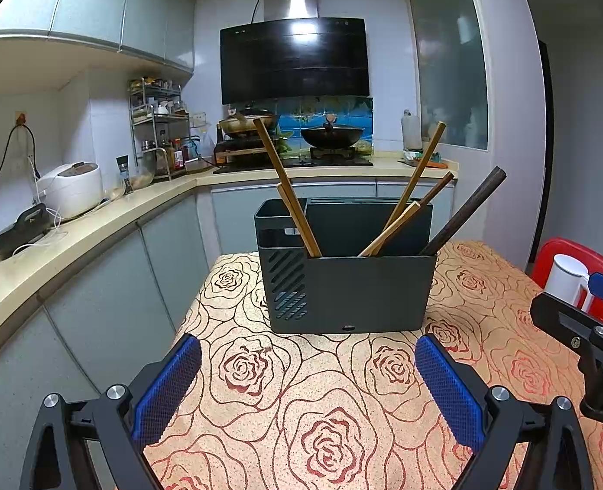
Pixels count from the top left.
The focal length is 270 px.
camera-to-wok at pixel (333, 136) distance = 46 inches
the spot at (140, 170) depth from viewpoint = 47 inches
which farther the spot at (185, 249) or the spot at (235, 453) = the spot at (185, 249)
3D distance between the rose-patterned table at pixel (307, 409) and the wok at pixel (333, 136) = 46 inches
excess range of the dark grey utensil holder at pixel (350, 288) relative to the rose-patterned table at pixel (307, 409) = 3 inches
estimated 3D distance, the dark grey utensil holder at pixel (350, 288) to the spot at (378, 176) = 35 inches
